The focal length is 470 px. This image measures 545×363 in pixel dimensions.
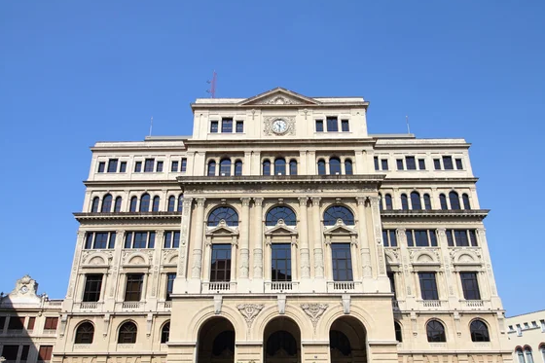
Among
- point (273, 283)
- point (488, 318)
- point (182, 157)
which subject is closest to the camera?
point (273, 283)

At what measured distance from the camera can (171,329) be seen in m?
41.0

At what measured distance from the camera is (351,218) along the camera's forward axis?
4623cm

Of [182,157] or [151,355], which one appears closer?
[151,355]

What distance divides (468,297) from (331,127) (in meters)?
24.6

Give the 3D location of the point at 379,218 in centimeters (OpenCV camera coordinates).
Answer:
(1039, 361, 4563)

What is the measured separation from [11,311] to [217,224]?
36013 millimetres

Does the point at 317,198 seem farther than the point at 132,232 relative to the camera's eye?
No

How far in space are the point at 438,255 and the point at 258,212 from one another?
22.9 meters

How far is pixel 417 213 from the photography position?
5534cm

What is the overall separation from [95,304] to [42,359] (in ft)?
50.0

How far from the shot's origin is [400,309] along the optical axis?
51.5m

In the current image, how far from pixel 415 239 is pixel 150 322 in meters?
31.7

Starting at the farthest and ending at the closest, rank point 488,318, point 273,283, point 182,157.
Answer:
point 182,157, point 488,318, point 273,283

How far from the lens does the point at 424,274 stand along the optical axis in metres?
53.6

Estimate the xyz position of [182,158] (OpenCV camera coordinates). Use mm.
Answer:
(-11597, -3010, 60308)

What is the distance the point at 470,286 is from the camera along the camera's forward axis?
5304 centimetres

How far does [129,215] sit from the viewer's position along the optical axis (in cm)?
5594

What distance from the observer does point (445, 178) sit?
189ft

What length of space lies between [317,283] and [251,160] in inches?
568

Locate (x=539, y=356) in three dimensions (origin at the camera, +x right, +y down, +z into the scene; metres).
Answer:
(37.66, 24.70, 65.90)

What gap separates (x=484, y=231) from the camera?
180ft

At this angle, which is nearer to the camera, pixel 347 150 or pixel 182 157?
pixel 347 150
